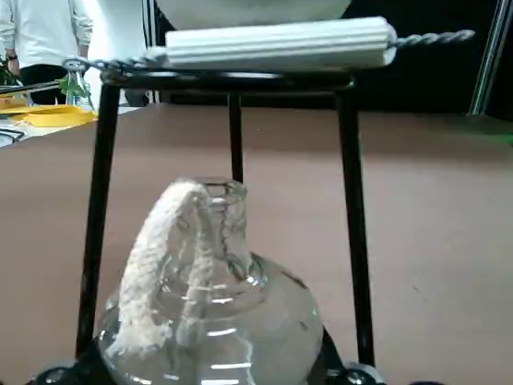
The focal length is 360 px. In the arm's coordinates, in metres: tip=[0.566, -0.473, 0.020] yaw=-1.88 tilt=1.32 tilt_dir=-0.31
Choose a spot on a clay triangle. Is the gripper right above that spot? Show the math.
Clay triangle: at (281, 44)
Spot straight below the gripper: (217, 331)
Error right in the picture ≈ 0.019 m
Error up in the picture ≈ -0.026 m, ignoring height (the point only appears above the landing spot because of the viewpoint)
Picture right, in the arm's axes = (cos(yaw), sin(yaw)) = (cos(-1.88), sin(-1.88)) = (-0.304, -0.953)
Picture up, in the arm's axes = (-sin(yaw), cos(yaw)) = (0.953, -0.304)
Move = error right · picture right + error up · picture up = 0.019 · (-0.304, -0.953) + (-0.026) · (0.953, -0.304) = (-0.031, -0.010) m
Target = tip + move = (0.566, -0.473) + (-0.031, -0.010) = (0.535, -0.483) m
Length of the move = √((-0.031)² + (-0.010)²) = 0.033 m
Lined up (within 0.02 m)? 0.033 ≥ 0.02, so no
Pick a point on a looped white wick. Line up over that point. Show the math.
Looped white wick: at (148, 276)
Spot straight below the gripper: (217, 331)
Error right in the picture ≈ -0.018 m
Error up in the picture ≈ -0.035 m, ignoring height (the point only appears above the landing spot because of the viewpoint)
Picture right, in the arm's axes = (cos(yaw), sin(yaw)) = (cos(-1.88), sin(-1.88)) = (-0.304, -0.953)
Picture up, in the arm's axes = (-sin(yaw), cos(yaw)) = (0.953, -0.304)
Move = error right · picture right + error up · picture up = -0.018 · (-0.304, -0.953) + (-0.035) · (0.953, -0.304) = (-0.028, 0.028) m
Target = tip + move = (0.566, -0.473) + (-0.028, 0.028) = (0.538, -0.445) m
Length of the move = √((-0.028)² + 0.028²) = 0.040 m
Lined up to begin with (within 0.02 m)? 0.040 ≥ 0.02, so no
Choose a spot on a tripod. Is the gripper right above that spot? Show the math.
Tripod: at (355, 229)
Spot straight below the gripper: (217, 331)
Error right in the picture ≈ 0.044 m
Error up in the picture ≈ -0.027 m, ignoring height (the point only appears above the landing spot because of the viewpoint)
Picture right, in the arm's axes = (cos(yaw), sin(yaw)) = (cos(-1.88), sin(-1.88)) = (-0.304, -0.953)
Picture up, in the arm's axes = (-sin(yaw), cos(yaw)) = (0.953, -0.304)
Move = error right · picture right + error up · picture up = 0.044 · (-0.304, -0.953) + (-0.027) · (0.953, -0.304) = (-0.039, -0.034) m
Target = tip + move = (0.566, -0.473) + (-0.039, -0.034) = (0.527, -0.507) m
Length of the move = √((-0.039)² + (-0.034)²) = 0.052 m
Lined up (within 0.02 m)? 0.052 ≥ 0.02, so no
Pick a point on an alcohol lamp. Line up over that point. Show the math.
Alcohol lamp: at (218, 350)
Spot straight below the gripper: (217, 331)
Error right in the picture ≈ 0.003 m
Error up in the picture ≈ -0.044 m
Picture right, in the arm's axes = (cos(yaw), sin(yaw)) = (cos(-1.88), sin(-1.88)) = (-0.304, -0.953)
Picture up, in the arm's axes = (-sin(yaw), cos(yaw)) = (0.953, -0.304)
Move = error right · picture right + error up · picture up = 0.003 · (-0.304, -0.953) + (-0.044) · (0.953, -0.304) = (-0.043, 0.011) m
Target = tip + move = (0.566, -0.473) + (-0.043, 0.011) = (0.523, -0.462) m
Length of the move = √((-0.043)² + 0.011²) = 0.044 m
Lined up to begin with (within 0.02 m)? 0.044 ≥ 0.02, so no
